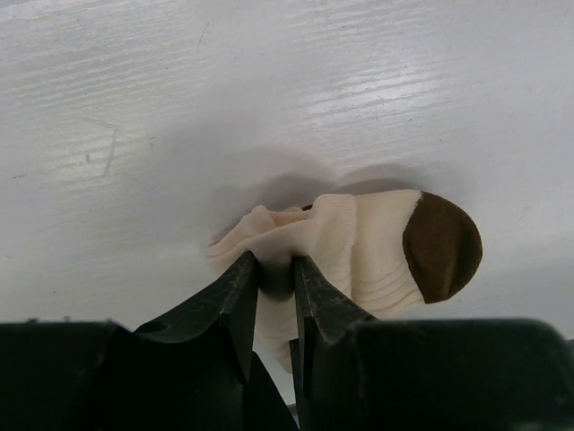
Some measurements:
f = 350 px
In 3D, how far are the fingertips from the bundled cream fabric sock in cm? 6.2cm
